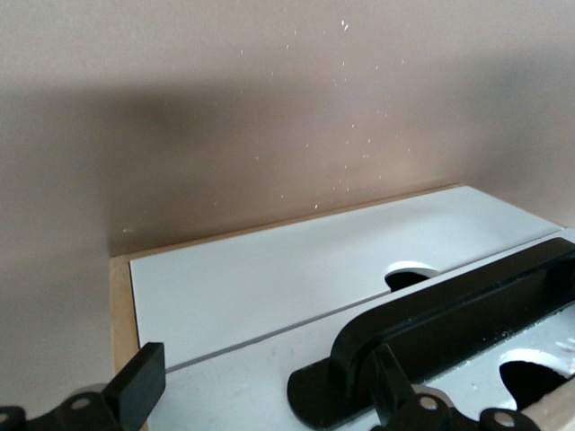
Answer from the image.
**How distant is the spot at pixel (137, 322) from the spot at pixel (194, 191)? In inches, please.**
I'd say 3.7in.

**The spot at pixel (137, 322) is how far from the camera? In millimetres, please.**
Its depth is about 198mm.

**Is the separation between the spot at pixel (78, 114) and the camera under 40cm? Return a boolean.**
True

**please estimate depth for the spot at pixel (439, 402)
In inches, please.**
That's 4.1in.

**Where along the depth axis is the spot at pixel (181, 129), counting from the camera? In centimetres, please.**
22.3cm, roughly.

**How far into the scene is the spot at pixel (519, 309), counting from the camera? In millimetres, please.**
That's 210mm.

